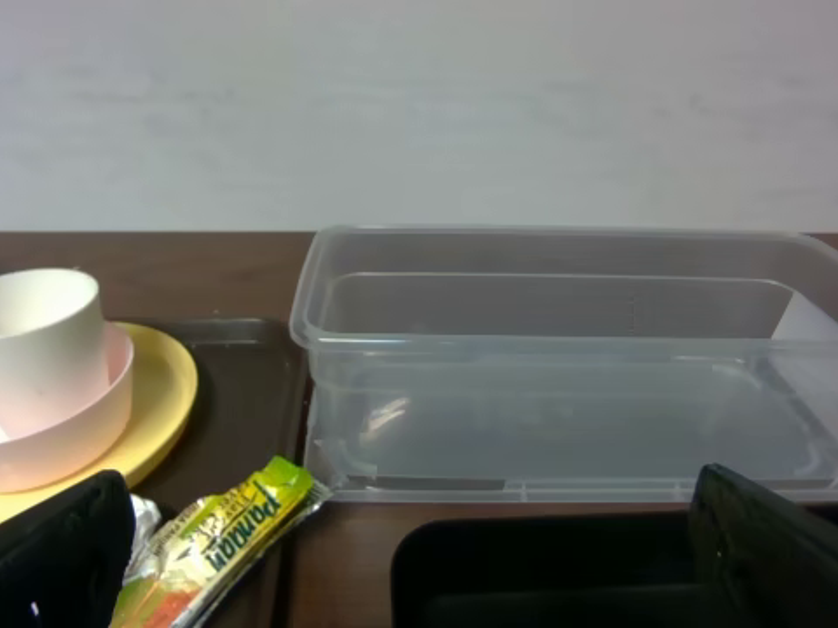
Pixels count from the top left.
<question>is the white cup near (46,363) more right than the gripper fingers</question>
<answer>No</answer>
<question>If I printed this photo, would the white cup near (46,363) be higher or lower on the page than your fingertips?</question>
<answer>Higher</answer>
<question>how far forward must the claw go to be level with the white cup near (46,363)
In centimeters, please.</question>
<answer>17.3 cm</answer>
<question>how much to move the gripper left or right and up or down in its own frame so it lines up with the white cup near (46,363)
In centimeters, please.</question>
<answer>Left by 17.9 cm, down by 7.0 cm</answer>
